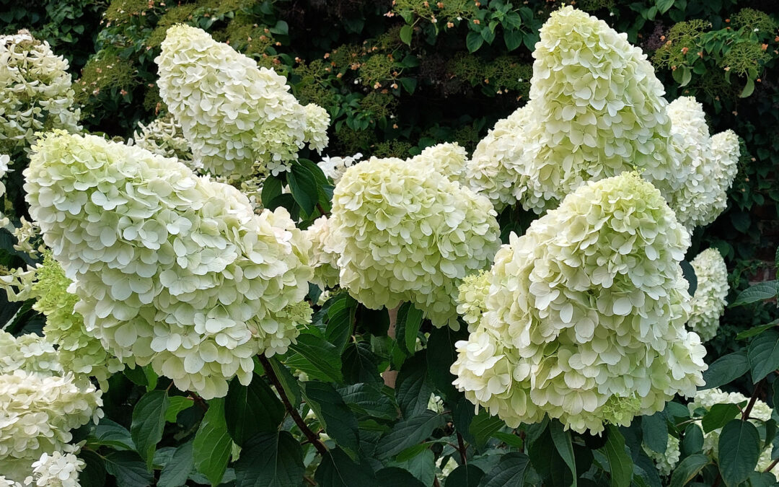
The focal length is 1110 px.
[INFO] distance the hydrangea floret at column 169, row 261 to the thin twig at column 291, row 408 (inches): 7.5
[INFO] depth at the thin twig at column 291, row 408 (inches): 35.0
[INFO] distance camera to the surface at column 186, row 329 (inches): 30.4
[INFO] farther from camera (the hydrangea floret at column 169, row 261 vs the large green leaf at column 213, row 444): large green leaf
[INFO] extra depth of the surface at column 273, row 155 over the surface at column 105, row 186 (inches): 16.4
